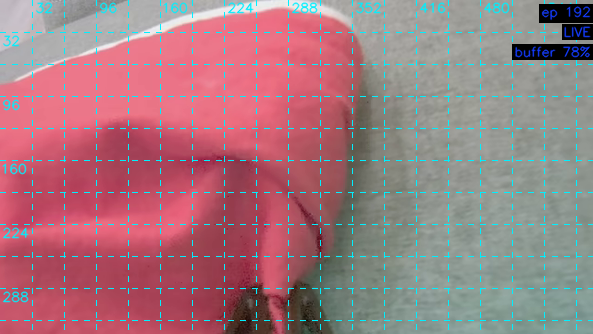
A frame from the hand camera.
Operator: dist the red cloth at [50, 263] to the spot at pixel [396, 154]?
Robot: 8.7 cm.
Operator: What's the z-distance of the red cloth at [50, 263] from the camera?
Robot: 8.5 cm.
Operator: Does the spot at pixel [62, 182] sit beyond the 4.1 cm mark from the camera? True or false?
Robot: True.
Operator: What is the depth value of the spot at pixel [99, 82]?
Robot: 12.2 cm.
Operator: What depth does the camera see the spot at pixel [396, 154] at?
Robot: 12.6 cm.
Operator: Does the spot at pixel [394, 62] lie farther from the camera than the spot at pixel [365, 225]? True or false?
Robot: True.
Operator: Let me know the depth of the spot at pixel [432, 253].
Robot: 10.4 cm.
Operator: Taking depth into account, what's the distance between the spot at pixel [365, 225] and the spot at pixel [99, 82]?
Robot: 7.7 cm.
